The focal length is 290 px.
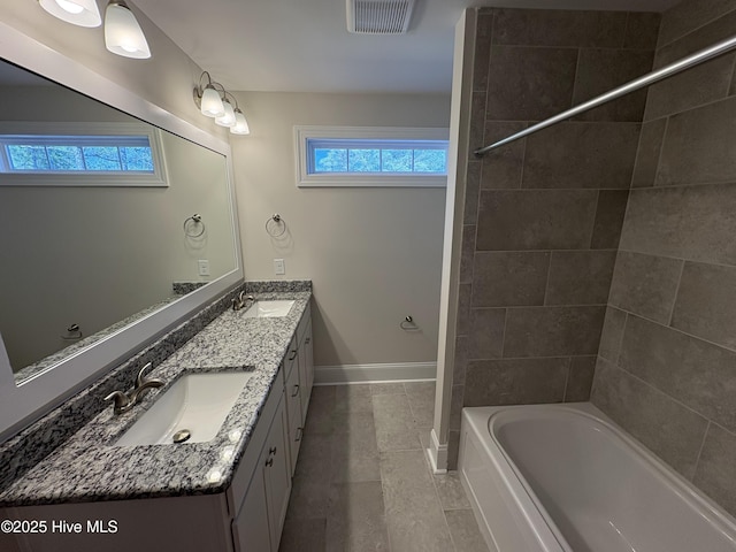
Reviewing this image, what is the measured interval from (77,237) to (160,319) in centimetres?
48

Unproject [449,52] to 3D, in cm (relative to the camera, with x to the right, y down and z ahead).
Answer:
(46, -128, 165)

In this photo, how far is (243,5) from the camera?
4.20 feet

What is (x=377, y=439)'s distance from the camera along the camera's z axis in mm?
2049

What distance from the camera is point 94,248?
3.59 ft

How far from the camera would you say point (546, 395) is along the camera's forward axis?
5.52 ft

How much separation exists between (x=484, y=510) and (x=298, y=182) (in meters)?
2.38

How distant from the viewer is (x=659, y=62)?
1.34m

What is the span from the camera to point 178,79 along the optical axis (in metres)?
1.61

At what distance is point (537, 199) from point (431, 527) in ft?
5.76

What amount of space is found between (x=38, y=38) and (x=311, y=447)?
2259 mm

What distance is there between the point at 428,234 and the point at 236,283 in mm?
1626

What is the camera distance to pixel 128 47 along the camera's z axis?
1.02 metres

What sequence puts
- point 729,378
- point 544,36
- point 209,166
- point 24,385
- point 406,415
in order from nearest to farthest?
1. point 24,385
2. point 729,378
3. point 544,36
4. point 209,166
5. point 406,415

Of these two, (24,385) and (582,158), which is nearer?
(24,385)

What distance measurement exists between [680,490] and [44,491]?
217 centimetres

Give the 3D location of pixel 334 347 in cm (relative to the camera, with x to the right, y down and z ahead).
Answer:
(-31, 66, 266)

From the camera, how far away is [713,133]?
1.12m

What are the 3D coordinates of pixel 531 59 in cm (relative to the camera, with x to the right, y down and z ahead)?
(75, -99, 133)

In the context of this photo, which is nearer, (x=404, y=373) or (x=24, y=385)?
(x=24, y=385)

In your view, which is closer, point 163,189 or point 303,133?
point 163,189

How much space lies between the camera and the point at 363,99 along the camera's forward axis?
2.24m

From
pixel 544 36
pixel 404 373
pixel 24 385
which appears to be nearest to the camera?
pixel 24 385
